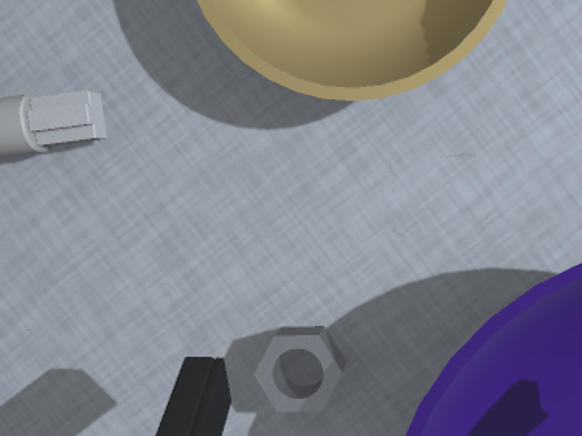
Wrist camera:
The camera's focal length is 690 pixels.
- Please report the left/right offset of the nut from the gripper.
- I need to move sideways to line up with the nut, and the move is 1.5 inches left.
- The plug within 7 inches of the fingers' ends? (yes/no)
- yes
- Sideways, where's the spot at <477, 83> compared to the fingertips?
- The horizontal offset in the image from the tool tip to the spot at <477, 83> is 0.3 inches right.
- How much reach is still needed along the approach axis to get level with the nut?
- The nut lies ahead of the gripper tips, along the gripper axis, by 0.6 inches.
